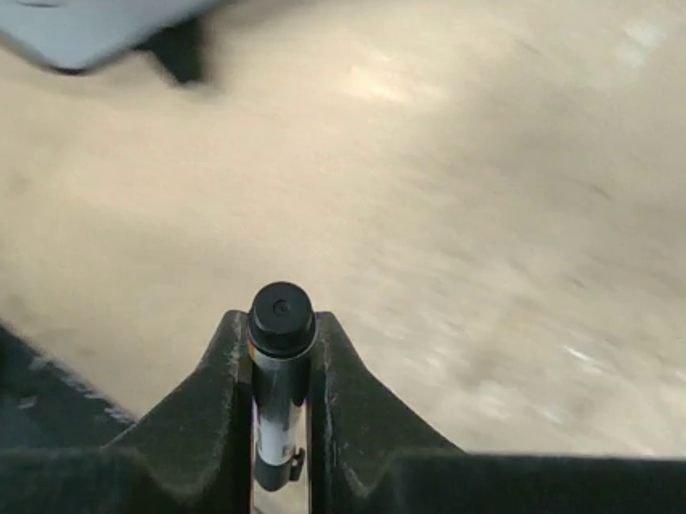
### From the camera's point of view, is the point at (x=514, y=399) or the black marker near (x=283, y=320) farther away?
Farther: the point at (x=514, y=399)

### Can you tell how far the point at (x=243, y=355) is from the camera?
Its depth is about 0.117 metres.

### Give me the depth of the point at (x=494, y=142).
I'd estimate 0.256 metres.

### Roughly how much farther back than the point at (x=270, y=146) is the point at (x=122, y=148)?
By about 0.054 metres.

### How do the point at (x=254, y=402) and the point at (x=45, y=155) compare, which is closer to the camera?
The point at (x=254, y=402) is the nearer one.

### What is the Euclidean distance between the point at (x=254, y=402) and the black marker near (x=283, y=320)?
Looks like 0.015 metres.

